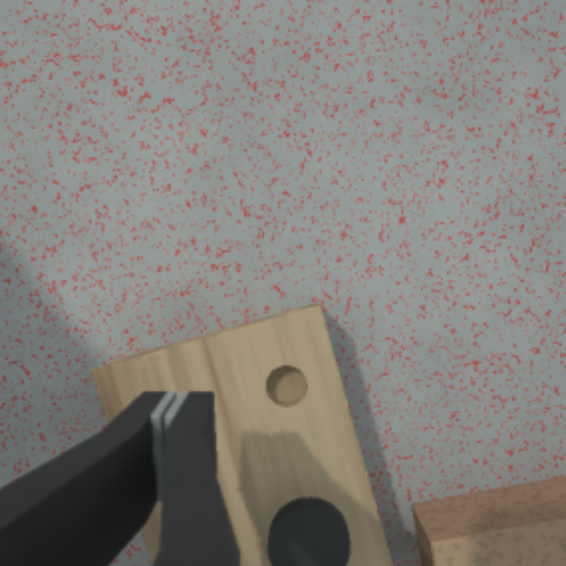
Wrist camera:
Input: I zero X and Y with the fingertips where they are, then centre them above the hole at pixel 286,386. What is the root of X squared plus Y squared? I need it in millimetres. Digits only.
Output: 25
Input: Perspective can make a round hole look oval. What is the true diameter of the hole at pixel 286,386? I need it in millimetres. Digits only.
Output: 14
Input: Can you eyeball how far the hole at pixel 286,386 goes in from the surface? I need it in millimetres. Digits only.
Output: 7
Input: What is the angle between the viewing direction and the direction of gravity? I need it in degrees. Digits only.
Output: 2
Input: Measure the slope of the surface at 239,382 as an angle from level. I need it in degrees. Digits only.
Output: 0
